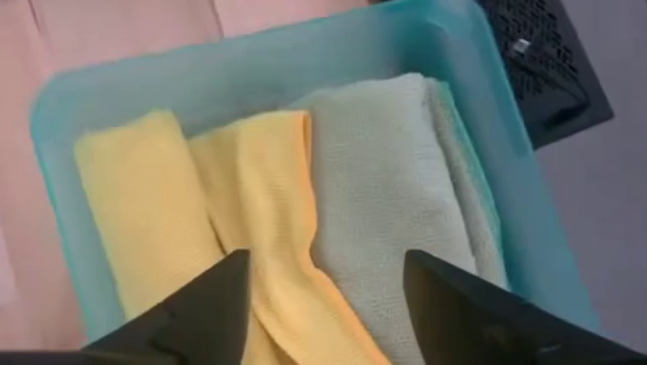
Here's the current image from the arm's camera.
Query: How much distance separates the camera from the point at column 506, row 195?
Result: approx. 18.9 cm
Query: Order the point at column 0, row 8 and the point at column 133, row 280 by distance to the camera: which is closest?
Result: the point at column 133, row 280
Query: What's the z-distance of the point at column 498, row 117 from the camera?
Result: approx. 19.0 cm
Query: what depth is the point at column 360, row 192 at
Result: approx. 18.5 cm
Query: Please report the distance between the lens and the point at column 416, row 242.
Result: approx. 18.2 cm
